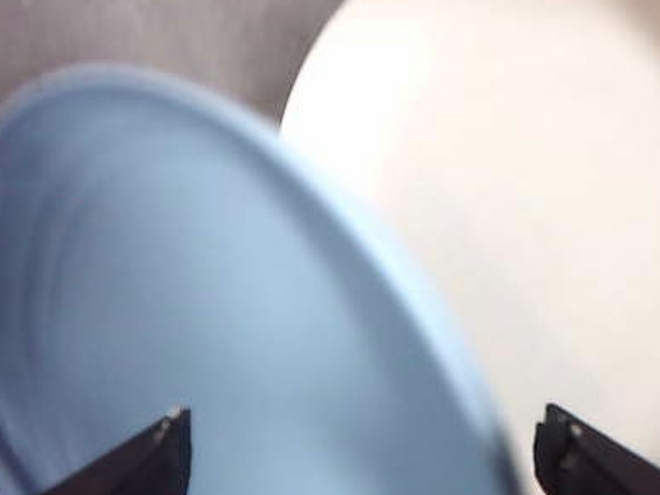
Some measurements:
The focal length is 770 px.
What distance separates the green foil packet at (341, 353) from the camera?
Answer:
green foil packet not found
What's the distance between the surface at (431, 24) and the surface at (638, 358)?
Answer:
12.3 cm
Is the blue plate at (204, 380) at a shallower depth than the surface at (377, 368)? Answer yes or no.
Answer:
no
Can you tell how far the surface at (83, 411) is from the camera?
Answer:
23.5 cm
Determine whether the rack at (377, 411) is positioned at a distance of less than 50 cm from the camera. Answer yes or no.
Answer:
not in this picture
